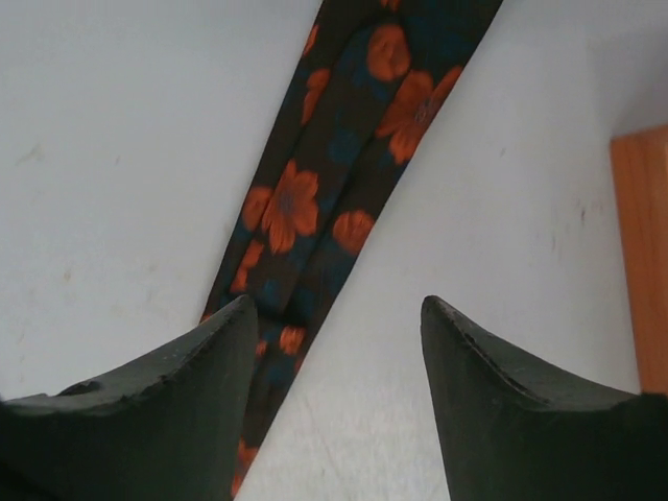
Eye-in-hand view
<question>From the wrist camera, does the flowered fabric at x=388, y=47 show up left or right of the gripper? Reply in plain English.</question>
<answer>For the flowered fabric, it's right.</answer>
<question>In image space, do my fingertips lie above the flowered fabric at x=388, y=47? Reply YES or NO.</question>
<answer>NO.</answer>
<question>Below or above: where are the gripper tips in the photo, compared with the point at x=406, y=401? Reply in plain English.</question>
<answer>The gripper tips appear above the point at x=406, y=401 in the photo.</answer>
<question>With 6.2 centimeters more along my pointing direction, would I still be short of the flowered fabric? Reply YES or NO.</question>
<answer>YES</answer>
